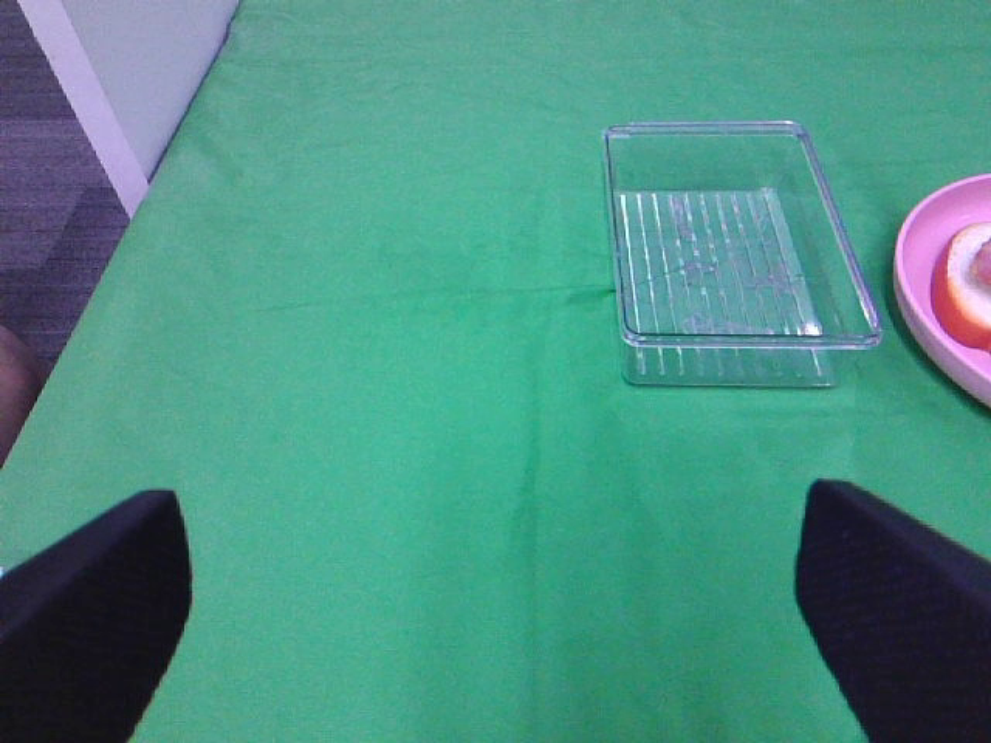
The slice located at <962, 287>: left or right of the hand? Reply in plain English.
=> Hmm, right.
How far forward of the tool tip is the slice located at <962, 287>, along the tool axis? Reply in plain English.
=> The slice located at <962, 287> is 0.327 meters ahead.
